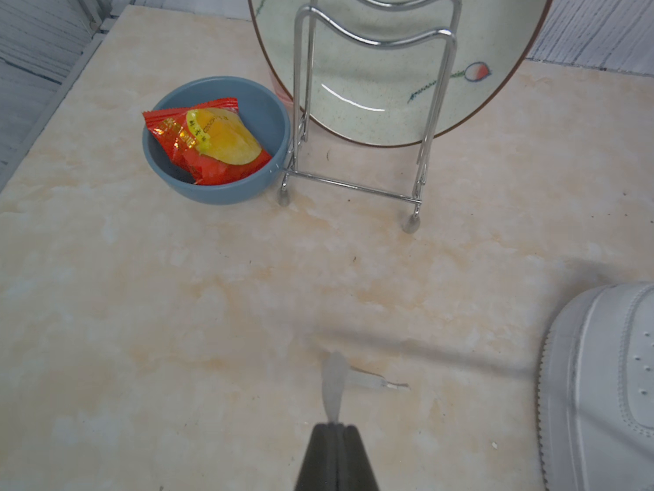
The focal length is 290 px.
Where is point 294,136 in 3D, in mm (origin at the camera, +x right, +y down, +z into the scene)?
(-24, -77, 229)

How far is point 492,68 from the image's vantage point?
0.188 metres

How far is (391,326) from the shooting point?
22.1 cm

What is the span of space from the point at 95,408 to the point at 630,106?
22.46 inches

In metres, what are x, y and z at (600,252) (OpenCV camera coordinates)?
(0.238, 0.006, 0.256)

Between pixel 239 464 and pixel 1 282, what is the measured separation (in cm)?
22.6

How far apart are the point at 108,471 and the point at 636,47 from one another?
2.056 feet

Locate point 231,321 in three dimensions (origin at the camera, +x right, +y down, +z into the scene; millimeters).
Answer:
(-72, 55, 218)

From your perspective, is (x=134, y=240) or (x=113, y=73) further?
(x=113, y=73)

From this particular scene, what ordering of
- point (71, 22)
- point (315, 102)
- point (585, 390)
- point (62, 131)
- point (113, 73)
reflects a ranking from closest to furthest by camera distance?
point (585, 390), point (315, 102), point (62, 131), point (113, 73), point (71, 22)

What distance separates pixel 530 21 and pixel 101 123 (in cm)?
35.9

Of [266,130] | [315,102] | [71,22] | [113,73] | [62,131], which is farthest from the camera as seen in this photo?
[71,22]

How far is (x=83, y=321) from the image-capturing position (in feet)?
0.702

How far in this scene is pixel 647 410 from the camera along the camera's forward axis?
155 mm

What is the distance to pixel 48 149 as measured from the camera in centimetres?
28.1

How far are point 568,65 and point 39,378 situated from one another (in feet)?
1.952

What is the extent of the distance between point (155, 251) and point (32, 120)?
252mm

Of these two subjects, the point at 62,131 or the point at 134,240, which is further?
the point at 62,131

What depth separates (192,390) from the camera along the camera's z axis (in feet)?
0.645

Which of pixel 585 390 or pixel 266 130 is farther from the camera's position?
pixel 266 130

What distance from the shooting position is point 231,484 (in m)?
0.174

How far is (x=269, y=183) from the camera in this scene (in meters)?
0.247

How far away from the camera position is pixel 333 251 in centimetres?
24.6
